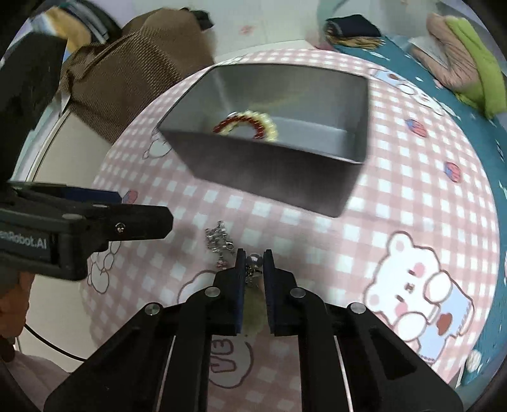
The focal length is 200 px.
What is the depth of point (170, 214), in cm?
10.4
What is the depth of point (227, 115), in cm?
20.5
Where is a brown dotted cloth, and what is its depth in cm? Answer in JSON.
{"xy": [110, 82], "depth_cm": 44.5}
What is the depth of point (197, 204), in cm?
16.9
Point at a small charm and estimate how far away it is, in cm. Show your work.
Position in the image: (219, 241)
Edge pixels: (210, 250), (231, 240)
Apparent size = sqrt((231 - 210)**2 + (250 - 240)**2) = 23 px
True size ~ 1.9 cm
Depth = focal length * true size / apparent size = 200 * 1.9 / 23 = 16.5 cm
